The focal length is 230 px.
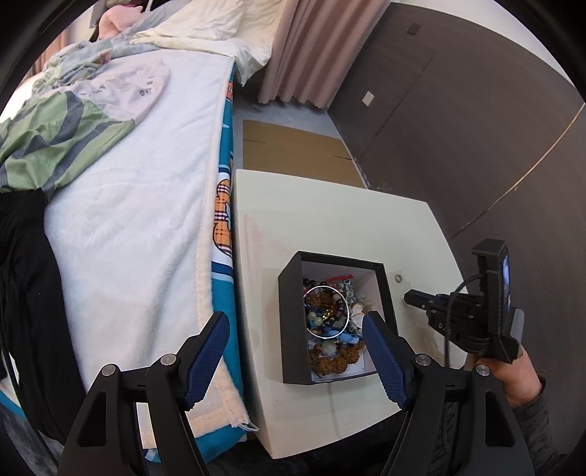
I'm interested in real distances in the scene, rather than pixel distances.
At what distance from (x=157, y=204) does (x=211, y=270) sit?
110 mm

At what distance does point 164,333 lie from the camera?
0.175m

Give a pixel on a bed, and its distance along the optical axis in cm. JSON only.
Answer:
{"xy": [128, 201], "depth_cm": 21.8}

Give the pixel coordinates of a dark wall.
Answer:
(476, 128)

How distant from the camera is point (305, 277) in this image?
23.9cm

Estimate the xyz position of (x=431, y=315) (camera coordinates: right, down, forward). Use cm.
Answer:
(16.0, 7.2, 22.3)

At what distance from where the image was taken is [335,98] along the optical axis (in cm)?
147.1

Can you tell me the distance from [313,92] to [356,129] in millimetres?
483

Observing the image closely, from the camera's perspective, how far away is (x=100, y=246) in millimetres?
181

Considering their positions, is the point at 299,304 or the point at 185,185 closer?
the point at 299,304

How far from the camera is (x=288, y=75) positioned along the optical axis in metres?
1.173

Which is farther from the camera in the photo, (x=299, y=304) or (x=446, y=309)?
(x=446, y=309)

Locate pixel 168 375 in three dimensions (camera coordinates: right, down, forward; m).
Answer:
(-0.045, 0.043, 0.062)

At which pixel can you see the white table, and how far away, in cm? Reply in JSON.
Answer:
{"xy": [329, 219], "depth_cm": 32.5}

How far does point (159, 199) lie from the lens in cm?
23.7

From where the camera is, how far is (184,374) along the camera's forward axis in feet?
0.212

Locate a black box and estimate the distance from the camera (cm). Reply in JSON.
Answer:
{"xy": [290, 322], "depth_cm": 19.5}

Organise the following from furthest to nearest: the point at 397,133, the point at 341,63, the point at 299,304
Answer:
the point at 341,63
the point at 397,133
the point at 299,304

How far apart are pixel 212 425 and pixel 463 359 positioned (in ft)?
1.300

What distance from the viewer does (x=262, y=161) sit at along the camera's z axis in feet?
3.354

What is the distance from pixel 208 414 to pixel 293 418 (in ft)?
0.265
